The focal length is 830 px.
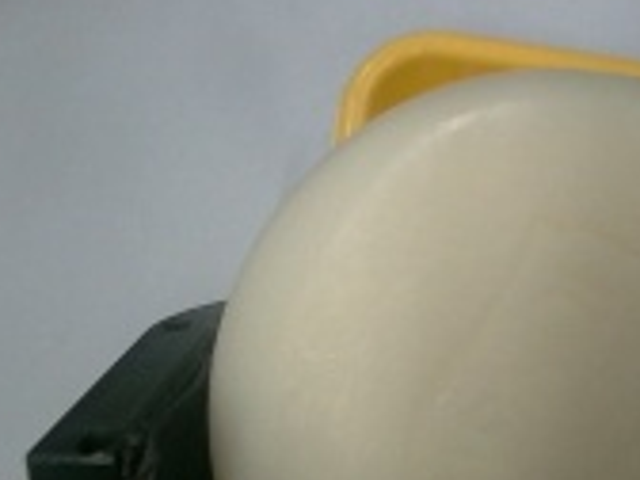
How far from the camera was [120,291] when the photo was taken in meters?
0.219

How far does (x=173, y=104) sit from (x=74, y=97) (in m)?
0.025

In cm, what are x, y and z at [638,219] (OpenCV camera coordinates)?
(2.3, -0.2, 5.7)

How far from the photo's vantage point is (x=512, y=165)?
2.38 inches

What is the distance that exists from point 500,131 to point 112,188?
0.575ft

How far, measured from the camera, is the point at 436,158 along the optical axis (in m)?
0.063

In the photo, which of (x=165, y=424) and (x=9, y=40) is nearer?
(x=165, y=424)

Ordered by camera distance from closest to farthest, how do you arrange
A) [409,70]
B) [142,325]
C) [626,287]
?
[626,287] < [409,70] < [142,325]

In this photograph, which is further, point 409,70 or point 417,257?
point 409,70

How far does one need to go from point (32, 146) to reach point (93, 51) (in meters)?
0.030

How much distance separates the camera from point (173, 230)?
0.726ft

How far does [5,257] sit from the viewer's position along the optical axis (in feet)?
0.731

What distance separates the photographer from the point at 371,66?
190mm

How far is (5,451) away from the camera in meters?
0.211

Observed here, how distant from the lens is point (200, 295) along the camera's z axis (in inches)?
8.58

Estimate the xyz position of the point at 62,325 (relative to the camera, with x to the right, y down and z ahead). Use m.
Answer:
(-0.063, 0.022, 0.218)

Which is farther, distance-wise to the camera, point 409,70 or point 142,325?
point 142,325

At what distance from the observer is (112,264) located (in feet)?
0.723

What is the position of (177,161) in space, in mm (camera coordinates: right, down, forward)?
(-36, -20, 225)

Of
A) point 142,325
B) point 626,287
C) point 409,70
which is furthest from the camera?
point 142,325

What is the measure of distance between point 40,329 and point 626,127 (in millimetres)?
184

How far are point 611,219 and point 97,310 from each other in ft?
0.587

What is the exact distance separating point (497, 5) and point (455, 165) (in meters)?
0.182
